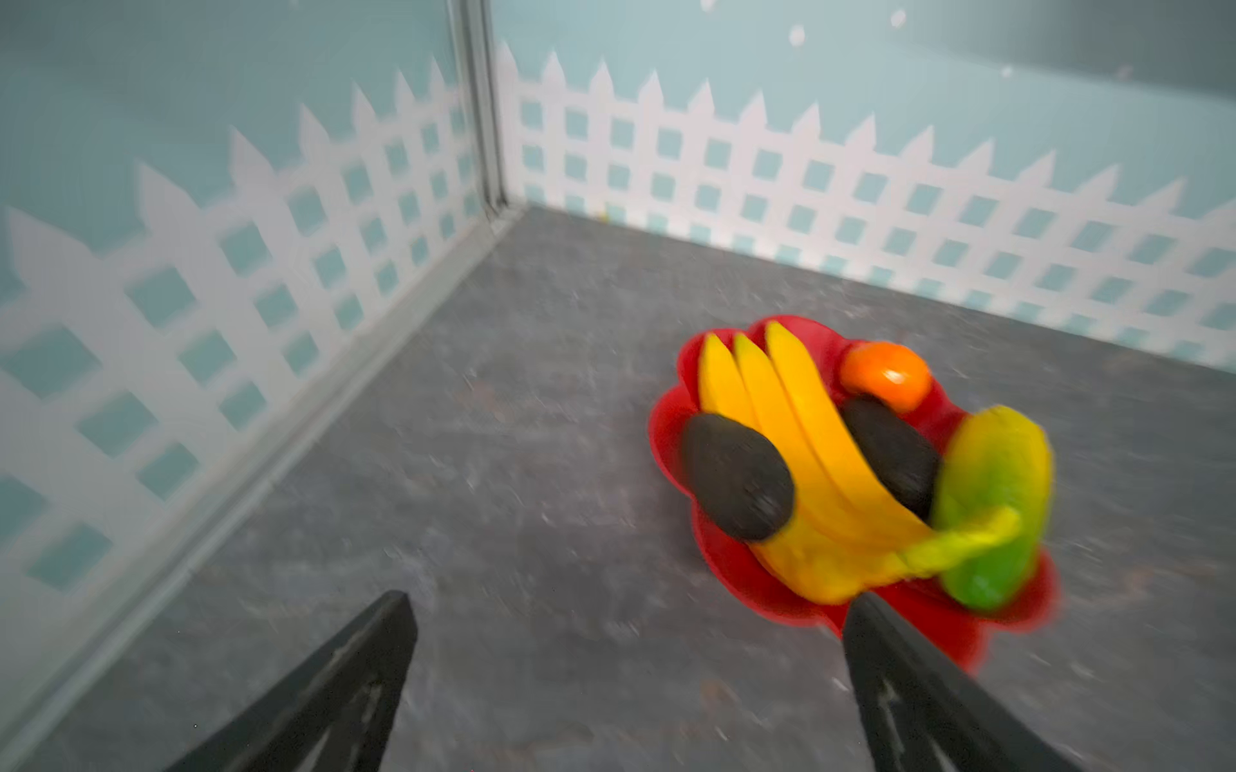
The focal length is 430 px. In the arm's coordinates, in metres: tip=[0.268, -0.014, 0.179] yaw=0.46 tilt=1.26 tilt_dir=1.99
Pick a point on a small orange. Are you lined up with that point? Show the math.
Small orange: at (886, 371)
Going straight down, the gripper lands at: (585, 746)
Offset right in the picture ≈ 0.210 m
Offset up in the picture ≈ 0.196 m
Picture right, in the arm's axes = (cos(yaw), sin(yaw)) = (cos(0.46), sin(0.46)) = (0.896, 0.444)
Picture up, in the arm's axes = (-sin(yaw), cos(yaw)) = (-0.444, 0.896)
Move = offset right × picture right + offset up × picture up = 0.210 × (0.896, 0.444) + 0.196 × (-0.444, 0.896) = (0.101, 0.269) m
New position = tip + move = (0.268, -0.014) + (0.101, 0.269) = (0.369, 0.255) m
Length of the move = √(0.101² + 0.269²) = 0.287 m
Lined up (within 0.02 m)? 0.287 ≥ 0.02, so no
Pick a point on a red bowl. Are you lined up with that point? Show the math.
Red bowl: at (955, 628)
Going straight down, the gripper lands at: (585, 746)
Offset right in the picture ≈ 0.192 m
Offset up in the picture ≈ 0.040 m
Picture right, in the arm's axes = (cos(yaw), sin(yaw)) = (cos(0.46), sin(0.46)) = (0.896, 0.444)
Picture up, in the arm's axes = (-sin(yaw), cos(yaw)) = (-0.444, 0.896)
Move = offset right × picture right + offset up × picture up = 0.192 × (0.896, 0.444) + 0.040 × (-0.444, 0.896) = (0.154, 0.121) m
New position = tip + move = (0.268, -0.014) + (0.154, 0.121) = (0.422, 0.107) m
Length of the move = √(0.154² + 0.121²) = 0.196 m
Lined up (within 0.02 m)? 0.196 ≥ 0.02, so no
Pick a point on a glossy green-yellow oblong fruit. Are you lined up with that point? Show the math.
Glossy green-yellow oblong fruit: at (998, 457)
Going straight down, the gripper lands at: (585, 746)
Offset right in the picture ≈ 0.234 m
Offset up in the picture ≈ 0.115 m
Picture right, in the arm's axes = (cos(yaw), sin(yaw)) = (cos(0.46), sin(0.46)) = (0.896, 0.444)
Picture up, in the arm's axes = (-sin(yaw), cos(yaw)) = (-0.444, 0.896)
Move = offset right × picture right + offset up × picture up = 0.234 × (0.896, 0.444) + 0.115 × (-0.444, 0.896) = (0.159, 0.207) m
New position = tip + move = (0.268, -0.014) + (0.159, 0.207) = (0.427, 0.193) m
Length of the move = √(0.159² + 0.207²) = 0.261 m
Lined up (within 0.02 m)? 0.261 ≥ 0.02, so no
